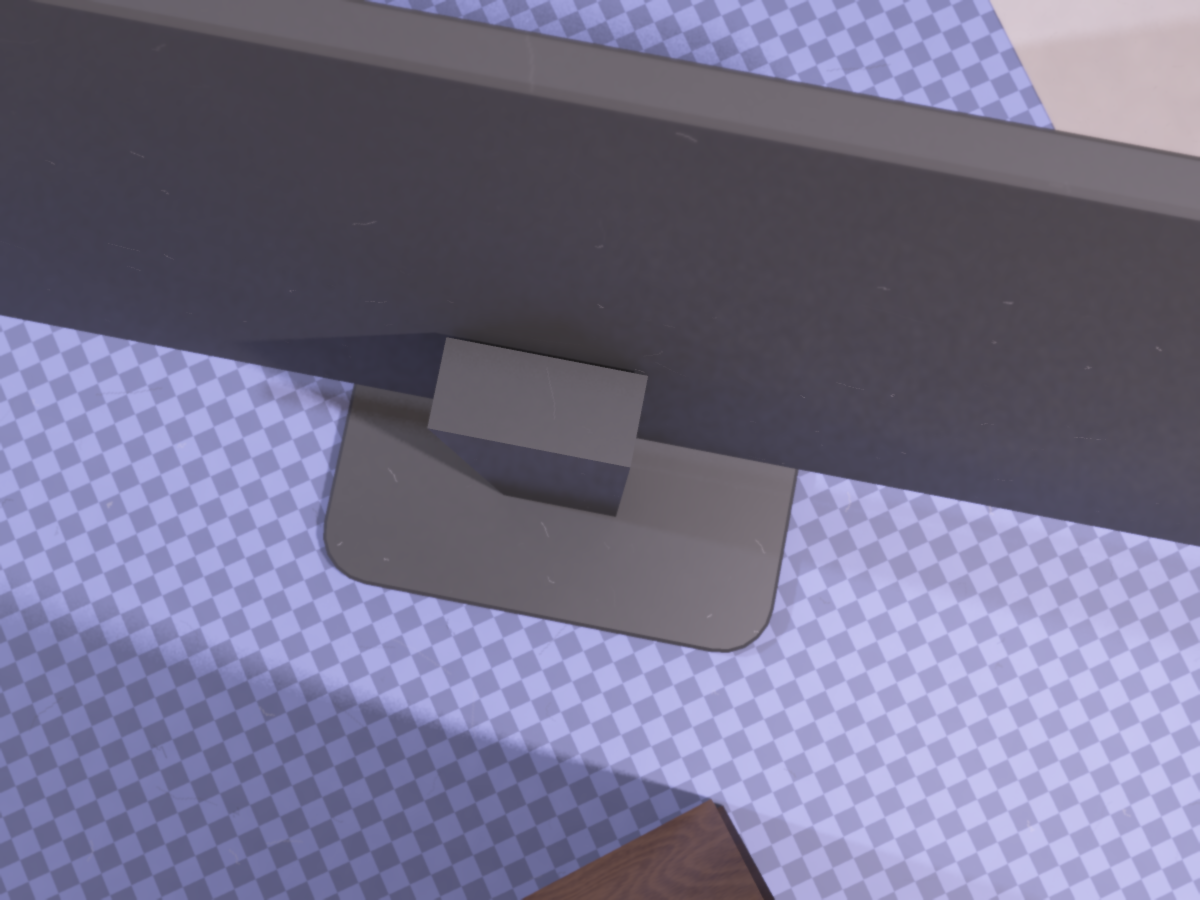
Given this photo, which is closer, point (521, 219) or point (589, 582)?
point (521, 219)

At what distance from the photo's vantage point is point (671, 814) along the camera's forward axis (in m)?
0.596

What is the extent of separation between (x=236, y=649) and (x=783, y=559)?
268 mm

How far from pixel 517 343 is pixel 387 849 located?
0.350 m

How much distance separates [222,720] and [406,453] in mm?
155

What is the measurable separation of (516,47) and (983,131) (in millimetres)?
58

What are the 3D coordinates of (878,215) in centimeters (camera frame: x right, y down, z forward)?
(3.9, -3.3, 17.4)

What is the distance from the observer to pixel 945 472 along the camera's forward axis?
0.419 meters

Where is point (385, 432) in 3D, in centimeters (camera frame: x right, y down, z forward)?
(-10.4, -0.8, 60.4)

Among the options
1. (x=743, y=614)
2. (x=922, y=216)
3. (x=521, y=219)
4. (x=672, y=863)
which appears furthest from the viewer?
(x=743, y=614)

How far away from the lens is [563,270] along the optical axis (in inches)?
9.52

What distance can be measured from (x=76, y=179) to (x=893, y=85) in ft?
1.575

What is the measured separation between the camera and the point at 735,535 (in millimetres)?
599

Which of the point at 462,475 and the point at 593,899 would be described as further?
the point at 462,475

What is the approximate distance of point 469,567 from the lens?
0.598 m

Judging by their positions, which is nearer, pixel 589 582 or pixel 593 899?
pixel 593 899

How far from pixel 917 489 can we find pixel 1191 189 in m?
0.336

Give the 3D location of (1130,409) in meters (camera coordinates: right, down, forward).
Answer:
(0.113, -0.009, 0.267)

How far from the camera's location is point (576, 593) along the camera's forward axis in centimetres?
59.6

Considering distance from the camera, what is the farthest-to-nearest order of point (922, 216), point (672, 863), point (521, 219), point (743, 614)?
point (743, 614) > point (672, 863) > point (521, 219) > point (922, 216)

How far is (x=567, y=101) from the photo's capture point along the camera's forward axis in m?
0.155

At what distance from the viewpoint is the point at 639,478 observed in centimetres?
60.2

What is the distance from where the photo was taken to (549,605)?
0.596m
